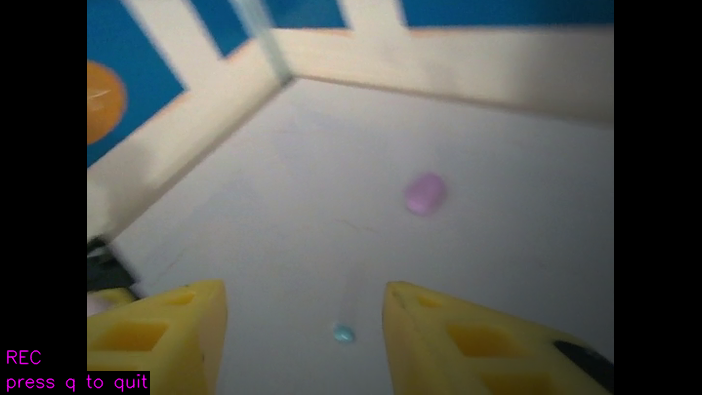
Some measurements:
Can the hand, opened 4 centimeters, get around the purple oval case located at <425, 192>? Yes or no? No.
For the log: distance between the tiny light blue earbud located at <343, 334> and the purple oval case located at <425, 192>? 20.7 centimeters.
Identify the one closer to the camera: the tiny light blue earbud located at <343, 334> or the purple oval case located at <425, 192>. The tiny light blue earbud.
